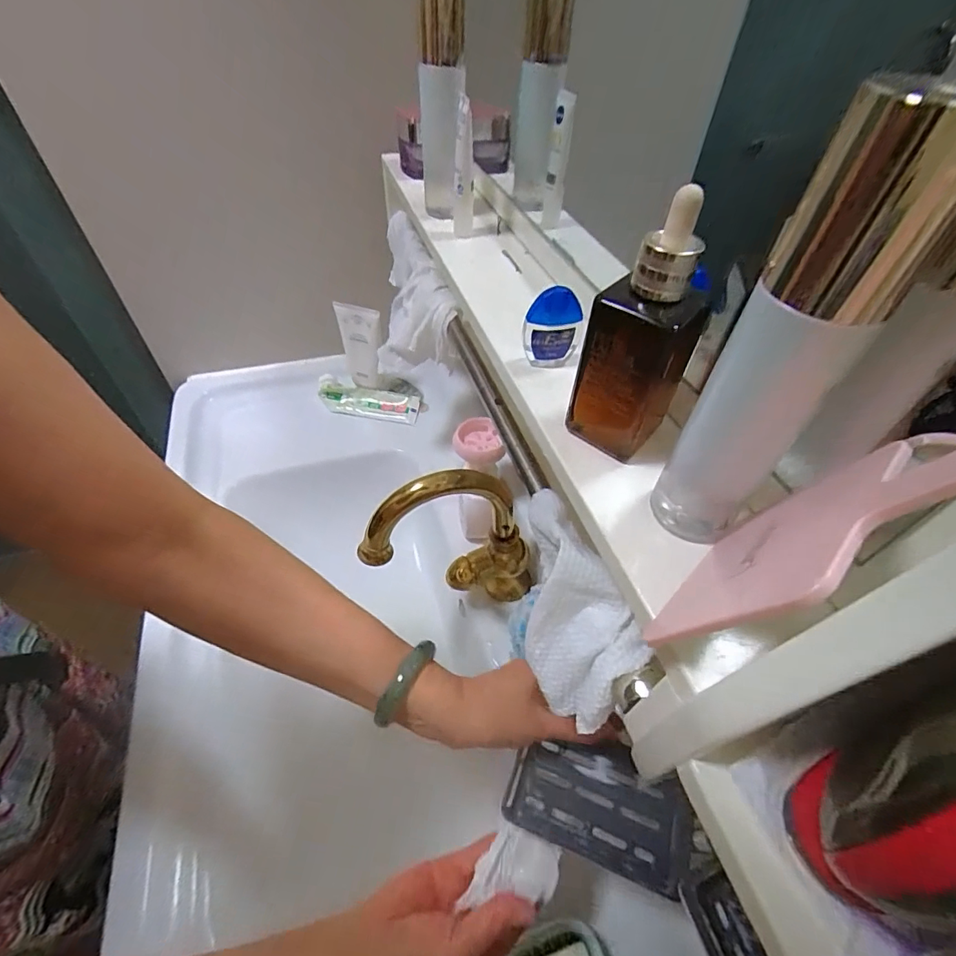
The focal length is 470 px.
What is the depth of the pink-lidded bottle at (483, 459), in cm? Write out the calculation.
Endpoints: (471, 417), (483, 544)
Real span: about 16.7 cm
Apparent span = sqrt((483 - 471)^2 + (544 - 417)^2) = 128 px
Depth = focal length * real span / apparent span = 470 * 16.7 / 128 = 61.3 cm
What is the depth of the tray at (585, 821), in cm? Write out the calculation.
Endpoints: (515, 762), (688, 843)
Real span: about 14.2 cm
Apparent span = sqrt((688 - 515)^2 + (843 - 762)^2) = 191 px
Depth = focal length * real span / apparent span = 470 * 14.2 / 191 = 34.9 cm
